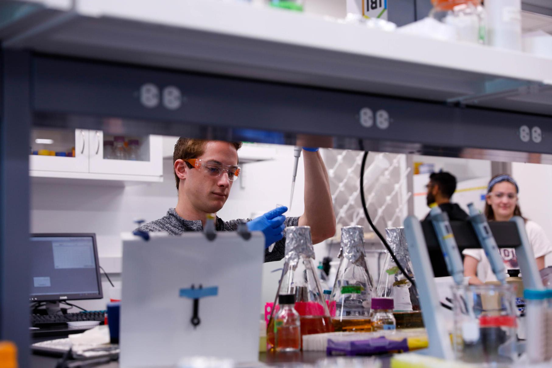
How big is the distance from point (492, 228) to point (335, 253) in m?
3.46

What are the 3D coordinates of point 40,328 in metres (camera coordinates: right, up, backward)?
(-0.85, -0.52, -2.08)

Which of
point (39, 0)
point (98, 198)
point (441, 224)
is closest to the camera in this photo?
point (39, 0)

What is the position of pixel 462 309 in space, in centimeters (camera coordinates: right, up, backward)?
(33, -22, -101)

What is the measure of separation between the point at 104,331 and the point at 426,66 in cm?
91

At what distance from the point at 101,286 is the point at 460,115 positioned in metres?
2.35

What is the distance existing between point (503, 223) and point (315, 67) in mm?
537

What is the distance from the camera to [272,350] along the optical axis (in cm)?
120

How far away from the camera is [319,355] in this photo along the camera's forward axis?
1.13 meters

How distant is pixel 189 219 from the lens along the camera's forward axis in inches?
93.3

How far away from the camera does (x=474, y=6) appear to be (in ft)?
3.61

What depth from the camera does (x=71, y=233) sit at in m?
3.02

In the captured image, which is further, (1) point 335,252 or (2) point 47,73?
(1) point 335,252

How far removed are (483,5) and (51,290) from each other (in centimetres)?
240

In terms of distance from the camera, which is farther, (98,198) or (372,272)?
(372,272)

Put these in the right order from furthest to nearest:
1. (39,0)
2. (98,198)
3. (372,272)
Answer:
(372,272), (98,198), (39,0)

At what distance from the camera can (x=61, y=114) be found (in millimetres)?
870

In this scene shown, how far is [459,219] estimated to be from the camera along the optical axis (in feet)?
3.79

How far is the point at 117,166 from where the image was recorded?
10.8 ft

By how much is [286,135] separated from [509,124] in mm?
552

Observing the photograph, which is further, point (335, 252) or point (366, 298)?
point (335, 252)

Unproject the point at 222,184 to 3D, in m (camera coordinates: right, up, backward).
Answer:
(-0.21, 0.00, -2.27)

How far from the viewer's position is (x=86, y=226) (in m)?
3.66
